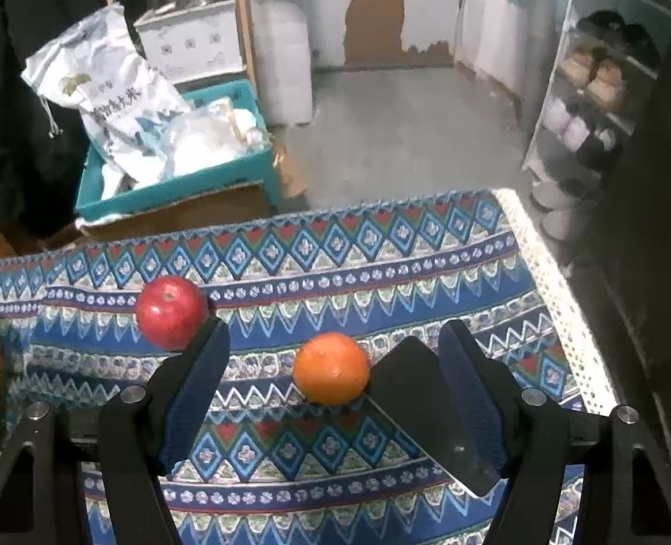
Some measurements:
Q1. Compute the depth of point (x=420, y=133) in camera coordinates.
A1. ~45.6 inches.

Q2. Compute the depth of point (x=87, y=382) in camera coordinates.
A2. ~11.4 inches.

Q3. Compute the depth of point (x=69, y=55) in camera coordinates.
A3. ~15.1 inches.

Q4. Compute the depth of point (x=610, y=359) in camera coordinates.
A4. ~22.9 inches.

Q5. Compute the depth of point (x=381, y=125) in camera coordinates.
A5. ~46.9 inches.

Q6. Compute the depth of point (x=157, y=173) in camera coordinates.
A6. ~21.1 inches.

